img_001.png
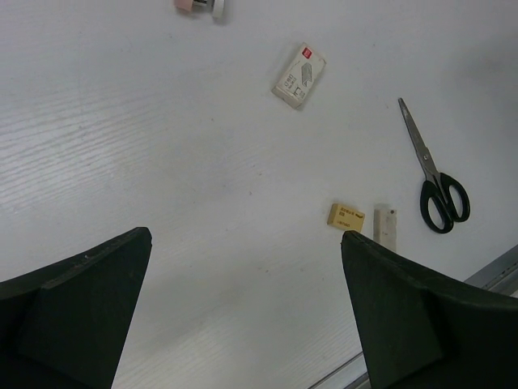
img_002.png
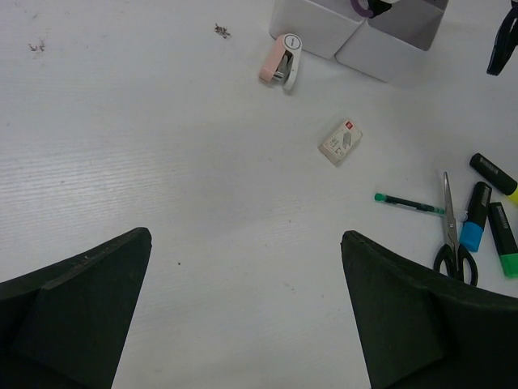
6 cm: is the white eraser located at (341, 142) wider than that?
No

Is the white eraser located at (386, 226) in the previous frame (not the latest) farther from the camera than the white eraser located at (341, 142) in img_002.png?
No

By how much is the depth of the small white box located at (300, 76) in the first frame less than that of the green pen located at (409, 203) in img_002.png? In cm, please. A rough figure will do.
10 cm

